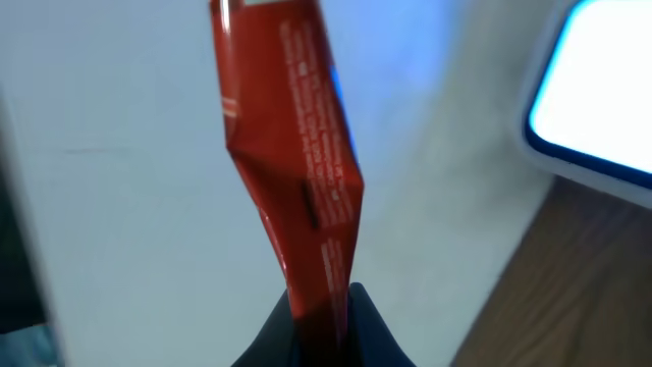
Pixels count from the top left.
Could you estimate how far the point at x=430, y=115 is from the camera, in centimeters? Estimated at 21.7cm.
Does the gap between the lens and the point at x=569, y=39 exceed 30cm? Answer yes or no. No.
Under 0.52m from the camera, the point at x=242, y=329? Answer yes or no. Yes.
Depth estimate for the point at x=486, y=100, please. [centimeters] About 21.7cm from the camera.
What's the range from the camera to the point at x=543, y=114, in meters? I'd say 0.163m.
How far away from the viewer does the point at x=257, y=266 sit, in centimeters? Around 25.5cm.
